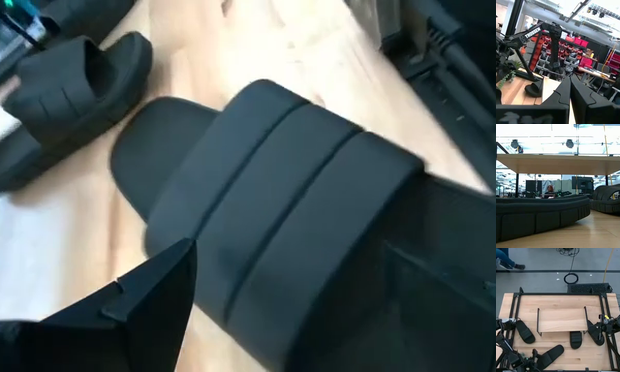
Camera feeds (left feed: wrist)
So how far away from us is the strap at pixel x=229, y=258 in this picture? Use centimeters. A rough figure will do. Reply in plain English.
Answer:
The depth of the strap at pixel x=229, y=258 is 13 cm.
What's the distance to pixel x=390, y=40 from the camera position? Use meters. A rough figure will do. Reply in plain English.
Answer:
Relative to the camera, pixel x=390, y=40 sits at a depth of 0.19 m.
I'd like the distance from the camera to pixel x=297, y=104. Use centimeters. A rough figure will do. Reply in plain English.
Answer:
The camera sees pixel x=297, y=104 at a depth of 15 cm.
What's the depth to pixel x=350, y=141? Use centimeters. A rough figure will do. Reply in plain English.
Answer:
Looking through the camera, pixel x=350, y=141 is about 13 cm away.
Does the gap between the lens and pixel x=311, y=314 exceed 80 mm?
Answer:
Yes.
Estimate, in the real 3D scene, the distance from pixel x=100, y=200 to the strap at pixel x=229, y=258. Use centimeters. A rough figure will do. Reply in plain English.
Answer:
distance from pixel x=100, y=200 to the strap at pixel x=229, y=258 is roughly 20 cm
